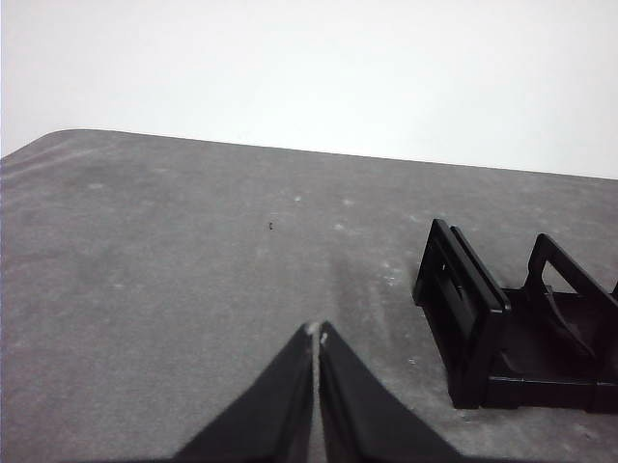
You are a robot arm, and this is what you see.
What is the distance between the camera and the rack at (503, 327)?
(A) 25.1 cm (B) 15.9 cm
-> (A) 25.1 cm
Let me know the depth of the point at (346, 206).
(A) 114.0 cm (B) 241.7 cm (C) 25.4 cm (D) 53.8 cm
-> (D) 53.8 cm
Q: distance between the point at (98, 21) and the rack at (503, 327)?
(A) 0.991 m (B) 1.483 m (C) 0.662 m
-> (C) 0.662 m
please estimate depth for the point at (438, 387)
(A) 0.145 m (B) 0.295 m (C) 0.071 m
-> (B) 0.295 m
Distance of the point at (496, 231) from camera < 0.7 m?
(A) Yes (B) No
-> (A) Yes
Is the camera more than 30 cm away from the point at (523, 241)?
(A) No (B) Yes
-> (B) Yes
